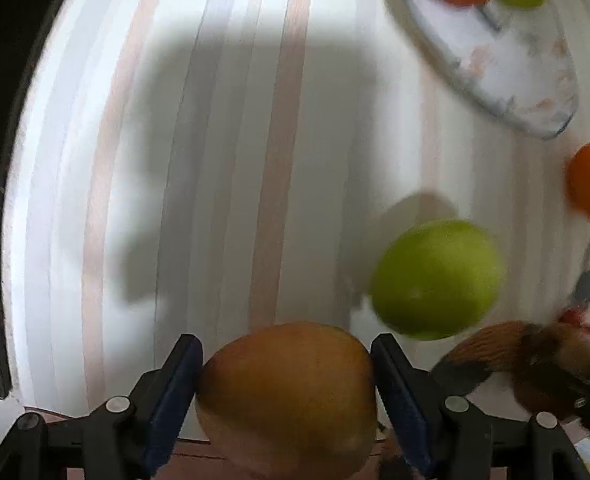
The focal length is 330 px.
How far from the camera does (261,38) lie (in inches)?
6.13

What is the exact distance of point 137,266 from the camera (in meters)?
0.149

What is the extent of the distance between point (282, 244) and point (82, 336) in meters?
0.119

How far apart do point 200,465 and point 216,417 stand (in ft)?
0.326

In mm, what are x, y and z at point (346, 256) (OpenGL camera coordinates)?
(27, -8, -167)

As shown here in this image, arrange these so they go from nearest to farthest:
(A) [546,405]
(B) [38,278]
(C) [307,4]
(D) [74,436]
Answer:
(D) [74,436] < (A) [546,405] < (B) [38,278] < (C) [307,4]

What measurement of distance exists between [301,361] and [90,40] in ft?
0.659

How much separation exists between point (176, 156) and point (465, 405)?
156 mm

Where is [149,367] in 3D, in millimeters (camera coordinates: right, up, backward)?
(-76, -66, -151)

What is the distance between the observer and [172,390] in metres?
0.084

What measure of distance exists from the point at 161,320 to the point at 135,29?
163mm

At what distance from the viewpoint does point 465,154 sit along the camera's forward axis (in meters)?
0.178

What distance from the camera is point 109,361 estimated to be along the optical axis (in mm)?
146

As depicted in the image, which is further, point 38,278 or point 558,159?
point 558,159

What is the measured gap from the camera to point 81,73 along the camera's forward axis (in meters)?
0.139

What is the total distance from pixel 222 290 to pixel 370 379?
0.279 feet

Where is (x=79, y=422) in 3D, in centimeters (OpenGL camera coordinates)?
(-6.0, -5.0, -6.6)

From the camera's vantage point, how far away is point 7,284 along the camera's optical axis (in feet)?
0.439

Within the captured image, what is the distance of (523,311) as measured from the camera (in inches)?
7.54

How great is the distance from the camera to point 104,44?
140 mm

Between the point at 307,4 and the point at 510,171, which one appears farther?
the point at 510,171

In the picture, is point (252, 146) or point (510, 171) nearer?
point (252, 146)

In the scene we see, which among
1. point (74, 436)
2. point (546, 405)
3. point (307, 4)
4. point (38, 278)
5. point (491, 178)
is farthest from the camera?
point (491, 178)
